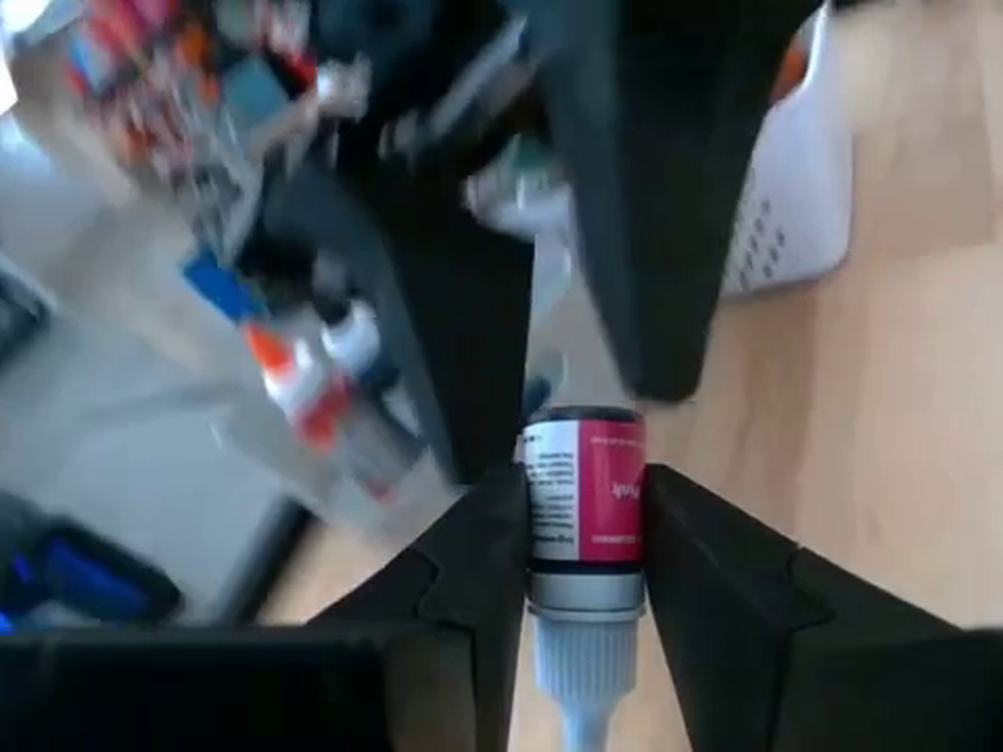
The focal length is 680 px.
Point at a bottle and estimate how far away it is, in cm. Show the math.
Location: (358, 439)
Opposite edges: (297, 438), (346, 378)
Apparent span = √((346 - 297)² + (438 - 378)²) = 77 px
True span ≈ 3.8 cm
Depth = focal length · true span / apparent span = 680 · 3.8 / 77 = 33.6 cm
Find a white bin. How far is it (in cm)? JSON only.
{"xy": [795, 212], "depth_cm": 27.3}
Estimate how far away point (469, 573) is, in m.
0.070
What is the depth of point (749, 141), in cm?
10.7
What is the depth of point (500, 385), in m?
0.132
